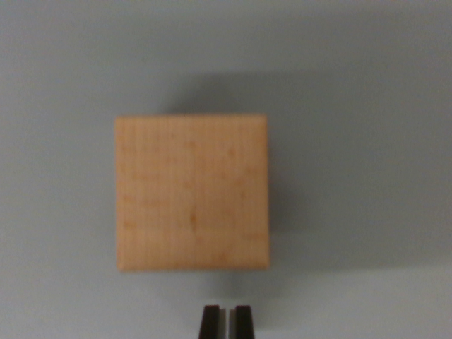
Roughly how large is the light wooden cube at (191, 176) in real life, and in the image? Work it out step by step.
Actual size ~ 4.4 cm
Edges: (191, 115), (193, 269)
Size in the image = sqrt((193 - 191)**2 + (269 - 115)**2) = 154 px
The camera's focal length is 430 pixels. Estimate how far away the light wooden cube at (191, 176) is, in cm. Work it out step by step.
Distance = focal length * actual size / size in the image = 430 * 4.4 / 154 = 12.3 cm
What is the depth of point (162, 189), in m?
0.121
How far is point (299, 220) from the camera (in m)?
0.165
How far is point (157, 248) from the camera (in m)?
0.122
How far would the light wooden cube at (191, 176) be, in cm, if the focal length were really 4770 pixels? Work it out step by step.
Distance = focal length * actual size / size in the image = 4770 * 4.4 / 154 = 136.3 cm
